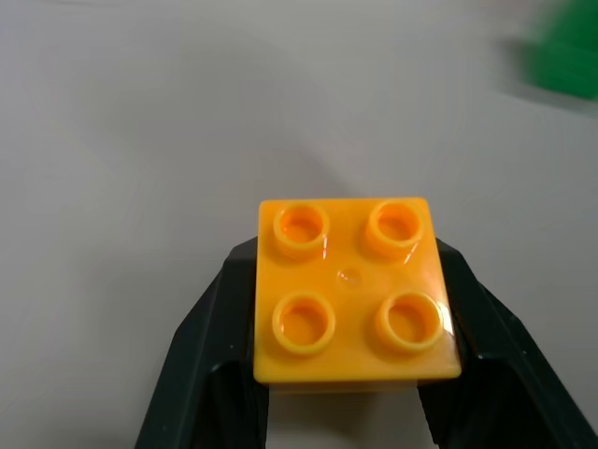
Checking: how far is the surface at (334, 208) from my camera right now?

2.9 in

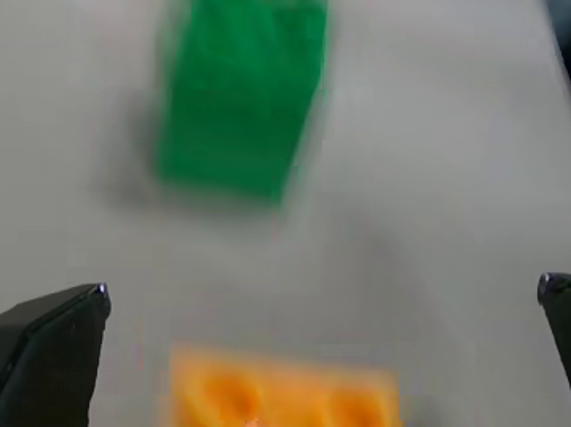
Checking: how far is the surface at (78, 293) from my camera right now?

3.6 in

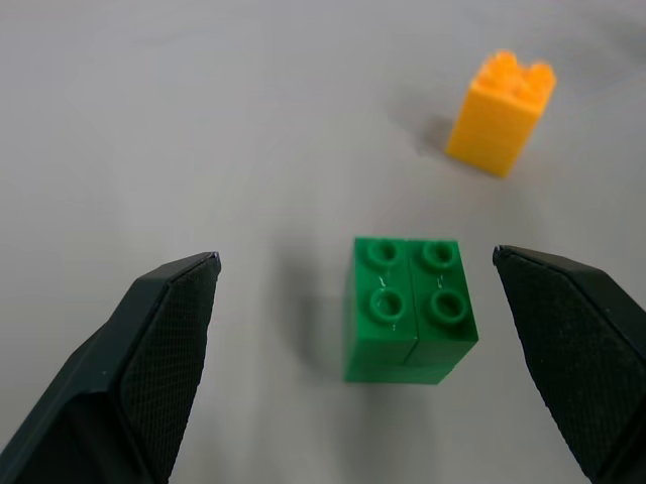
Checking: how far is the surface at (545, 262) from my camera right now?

3.2 in

